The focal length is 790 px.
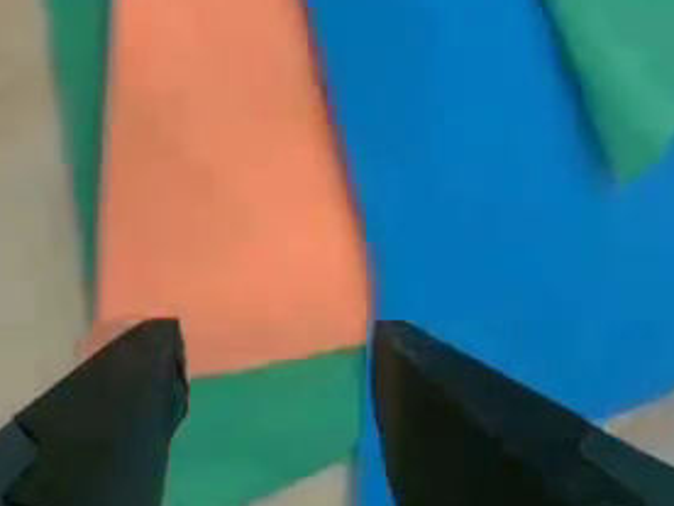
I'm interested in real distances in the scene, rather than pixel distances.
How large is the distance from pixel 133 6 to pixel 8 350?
60 millimetres

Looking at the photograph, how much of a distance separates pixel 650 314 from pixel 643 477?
18.4 cm

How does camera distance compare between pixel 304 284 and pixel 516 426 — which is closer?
pixel 516 426

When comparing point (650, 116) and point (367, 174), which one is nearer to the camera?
point (367, 174)

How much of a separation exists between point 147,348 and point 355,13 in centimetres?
7.8

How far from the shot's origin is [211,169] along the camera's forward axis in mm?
136

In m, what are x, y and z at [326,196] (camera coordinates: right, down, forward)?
(-0.003, -0.011, 0.154)

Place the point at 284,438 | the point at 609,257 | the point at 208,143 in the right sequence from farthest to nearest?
the point at 609,257 > the point at 284,438 > the point at 208,143

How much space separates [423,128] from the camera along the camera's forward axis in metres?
0.163

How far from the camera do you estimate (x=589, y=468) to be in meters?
0.070

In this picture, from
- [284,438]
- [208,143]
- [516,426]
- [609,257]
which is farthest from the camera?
[609,257]

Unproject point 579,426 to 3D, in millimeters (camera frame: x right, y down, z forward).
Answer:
(22, 16, 78)

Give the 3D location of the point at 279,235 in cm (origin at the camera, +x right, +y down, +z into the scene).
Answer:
(-1.1, -0.3, 15.0)

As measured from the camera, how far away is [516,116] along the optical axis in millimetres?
178

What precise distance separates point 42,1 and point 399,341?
0.069m

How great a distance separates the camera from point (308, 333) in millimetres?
164

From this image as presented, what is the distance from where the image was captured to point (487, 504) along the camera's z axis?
0.077 metres

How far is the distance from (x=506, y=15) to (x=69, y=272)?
10.0 cm

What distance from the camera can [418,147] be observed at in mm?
164

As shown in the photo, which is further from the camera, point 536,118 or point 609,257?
point 609,257

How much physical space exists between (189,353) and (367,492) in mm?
77

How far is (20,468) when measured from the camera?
0.061 meters

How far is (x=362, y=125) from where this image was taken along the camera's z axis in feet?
0.501
